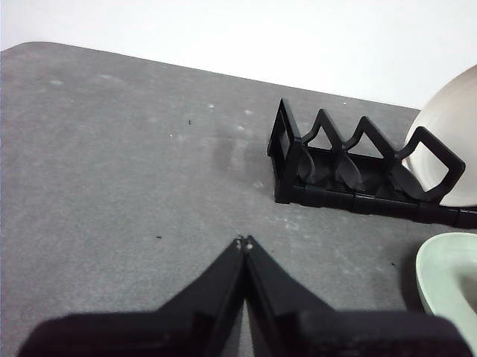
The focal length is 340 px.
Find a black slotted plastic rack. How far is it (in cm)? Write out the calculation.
Position in the image: (333, 178)
Opposite edges: (368, 213), (380, 131)
Apparent size = √((380 − 368)² + (213 − 131)²) = 83 px
Real size ≈ 9.9 cm
Distance from the camera = focal length × real size / apparent size = 340 × 9.9 / 83 = 40.6 cm
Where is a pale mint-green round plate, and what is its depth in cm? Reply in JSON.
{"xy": [446, 262], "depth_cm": 32.5}
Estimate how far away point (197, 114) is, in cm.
52.0
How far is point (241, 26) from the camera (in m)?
0.678
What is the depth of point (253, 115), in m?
0.565
